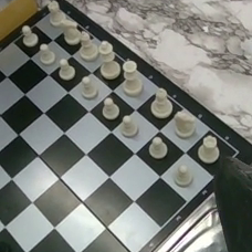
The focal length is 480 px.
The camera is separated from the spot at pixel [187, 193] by 41.4 cm.
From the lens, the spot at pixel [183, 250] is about 40.3 cm away.
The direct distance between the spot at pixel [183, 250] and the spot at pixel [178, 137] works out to 9.8 cm.
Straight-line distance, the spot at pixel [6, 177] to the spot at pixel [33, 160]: 2.9 cm.
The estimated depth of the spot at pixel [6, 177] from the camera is 43.8 cm.
